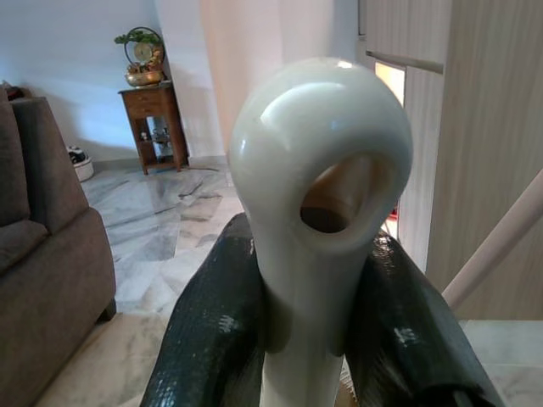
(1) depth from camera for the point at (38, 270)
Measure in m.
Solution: 0.928 m
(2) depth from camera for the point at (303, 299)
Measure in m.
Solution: 0.065 m
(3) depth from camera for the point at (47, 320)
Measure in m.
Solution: 0.951 m
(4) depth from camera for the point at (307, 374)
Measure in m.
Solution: 0.082 m
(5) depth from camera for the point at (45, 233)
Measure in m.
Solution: 0.982 m
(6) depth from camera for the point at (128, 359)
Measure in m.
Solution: 1.140 m
